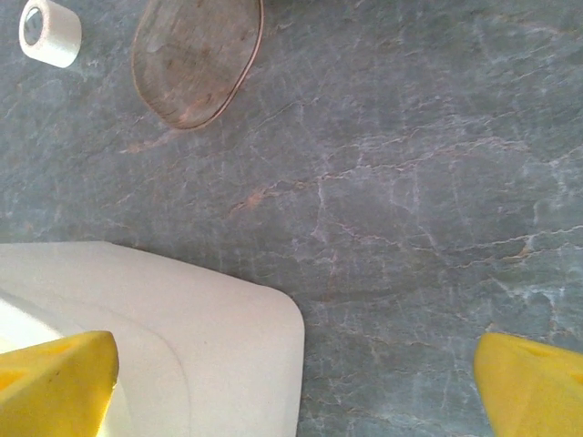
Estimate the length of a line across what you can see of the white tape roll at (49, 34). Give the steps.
Actual size ≈ 7.3 cm
Edges: (20, 22), (80, 42)
Size in pixels = sqrt((80 - 20)^2 + (42 - 22)^2) = 63 px
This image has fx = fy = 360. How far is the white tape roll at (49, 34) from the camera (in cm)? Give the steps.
Distance from the camera = focal length * actual size / size in pixels = 360 * 7.3 / 63 = 41.7 cm
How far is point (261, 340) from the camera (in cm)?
21.9
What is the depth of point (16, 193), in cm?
49.8
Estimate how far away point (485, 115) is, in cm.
21.5
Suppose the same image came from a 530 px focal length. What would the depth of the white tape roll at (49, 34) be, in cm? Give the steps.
Distance from the camera = focal length * actual size / size in pixels = 530 * 7.3 / 63 = 61.4 cm
